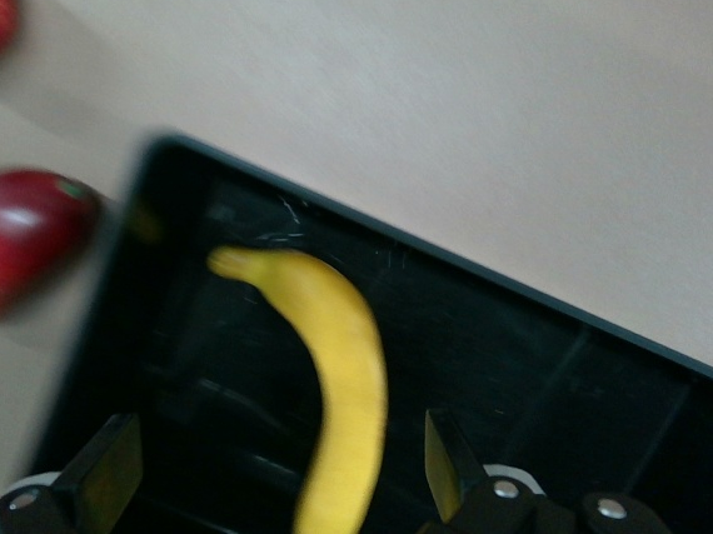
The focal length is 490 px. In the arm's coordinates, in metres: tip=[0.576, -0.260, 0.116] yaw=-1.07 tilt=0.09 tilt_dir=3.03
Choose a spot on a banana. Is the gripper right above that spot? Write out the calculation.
Banana: pixel (338, 372)
Where the gripper would land: (305, 331)
Offset right in the image ≈ 0.017 m
Offset up in the image ≈ -0.022 m
Image right, in the arm's axes = (cos(yaw), sin(yaw)) = (cos(-1.07), sin(-1.07)) = (0.480, -0.877)
Image up, in the arm's axes = (-sin(yaw), cos(yaw)) = (0.877, 0.480)
Move = offset right * image right + offset up * image up = 0.017 * (0.480, -0.877) + (-0.022) * (0.877, 0.480) = (-0.011, -0.025) m
New position = tip + move = (0.576, -0.260) + (-0.011, -0.025) = (0.565, -0.285) m
Distance to move = sqrt((-0.011)^2 + (-0.025)^2) = 0.027 m
Lined up (within 0.02 m)? 0.027 >= 0.02, so no
